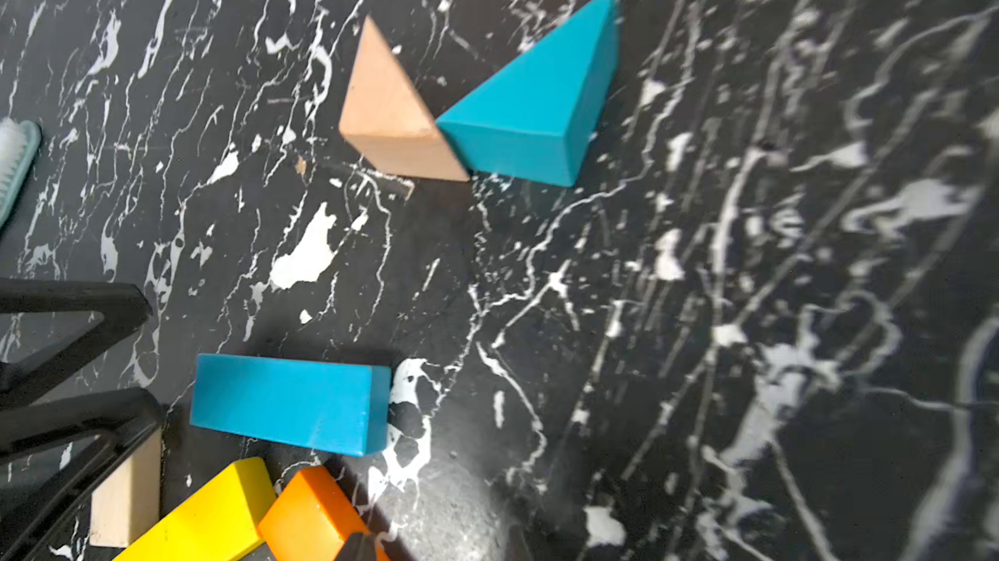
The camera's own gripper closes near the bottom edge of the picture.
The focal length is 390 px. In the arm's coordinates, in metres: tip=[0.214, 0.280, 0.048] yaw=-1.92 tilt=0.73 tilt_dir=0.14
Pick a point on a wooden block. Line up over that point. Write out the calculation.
Wooden block: at (390, 129)
Where the gripper would land: (490, 511)
Error right in the picture ~ -0.022 m
Error up in the picture ~ 0.114 m
Picture right, in the arm's axes = (cos(yaw), sin(yaw)) = (cos(-1.92), sin(-1.92)) = (-0.342, -0.940)
Picture up, in the arm's axes = (-sin(yaw), cos(yaw)) = (0.940, -0.342)
Move = error right * picture right + error up * picture up = -0.022 * (-0.342, -0.940) + 0.114 * (0.940, -0.342) = (0.115, -0.018) m
Goal = tip + move = (0.214, 0.280) + (0.115, -0.018) = (0.329, 0.262) m
Distance to move = sqrt(0.115**2 + (-0.018)**2) = 0.116 m
Lined up to begin with (within 0.02 m)? 0.116 >= 0.02, so no
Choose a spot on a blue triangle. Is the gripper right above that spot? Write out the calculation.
Blue triangle: at (519, 127)
Where the gripper would land: (490, 511)
Error right in the picture ~ 0.020 m
Error up in the picture ~ 0.104 m
Picture right, in the arm's axes = (cos(yaw), sin(yaw)) = (cos(-1.92), sin(-1.92)) = (-0.342, -0.940)
Picture up, in the arm's axes = (-sin(yaw), cos(yaw)) = (0.940, -0.342)
Move = error right * picture right + error up * picture up = 0.020 * (-0.342, -0.940) + 0.104 * (0.940, -0.342) = (0.091, -0.054) m
Goal = tip + move = (0.214, 0.280) + (0.091, -0.054) = (0.305, 0.226) m
Distance to move = sqrt(0.091**2 + (-0.054)**2) = 0.106 m
Lined up (within 0.02 m)? 0.106 >= 0.02, so no
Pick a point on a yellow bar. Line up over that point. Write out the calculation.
Yellow bar: at (206, 535)
Where the gripper would land: (490, 511)
Error right in the picture ~ -0.114 m
Error up in the picture ~ -0.017 m
Picture right, in the arm's axes = (cos(yaw), sin(yaw)) = (cos(-1.92), sin(-1.92)) = (-0.342, -0.940)
Picture up, in the arm's axes = (-sin(yaw), cos(yaw)) = (0.940, -0.342)
Move = error right * picture right + error up * picture up = -0.114 * (-0.342, -0.940) + (-0.017) * (0.940, -0.342) = (0.023, 0.113) m
Goal = tip + move = (0.214, 0.280) + (0.023, 0.113) = (0.237, 0.393) m
Distance to move = sqrt(0.023**2 + 0.113**2) = 0.115 m
Lined up to begin with (within 0.02 m)? 0.115 >= 0.02, so no
